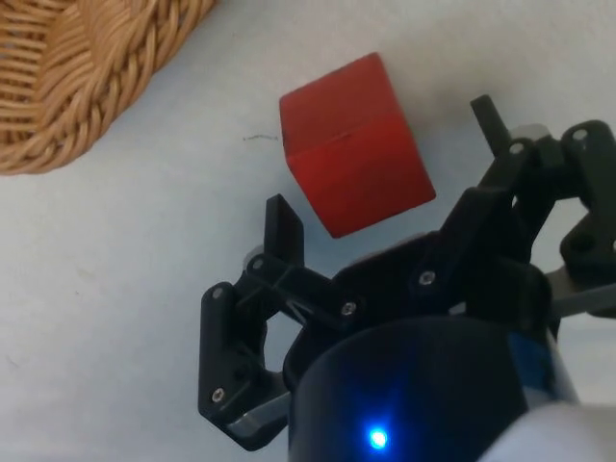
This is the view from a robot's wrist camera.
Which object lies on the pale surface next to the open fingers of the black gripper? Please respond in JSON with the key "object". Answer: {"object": "red cube"}
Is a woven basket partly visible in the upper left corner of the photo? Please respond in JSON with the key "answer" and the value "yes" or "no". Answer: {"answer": "yes"}
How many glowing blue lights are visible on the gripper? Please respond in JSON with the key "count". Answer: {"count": 1}
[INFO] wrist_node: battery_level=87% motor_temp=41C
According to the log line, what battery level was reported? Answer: 87%
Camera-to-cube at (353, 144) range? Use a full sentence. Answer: In this image, the depth of the cube at (353, 144) is roughly 22.4 cm.
